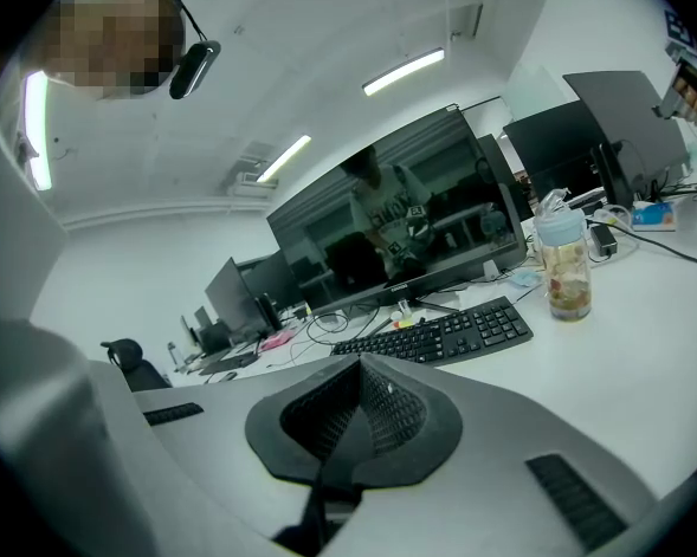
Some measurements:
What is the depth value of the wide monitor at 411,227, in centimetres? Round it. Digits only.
39

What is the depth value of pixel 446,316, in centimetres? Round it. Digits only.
35

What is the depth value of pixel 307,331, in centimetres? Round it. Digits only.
80

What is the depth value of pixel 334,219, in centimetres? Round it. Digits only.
45

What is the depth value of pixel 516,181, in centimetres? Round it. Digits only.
47

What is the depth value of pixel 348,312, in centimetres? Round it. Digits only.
68

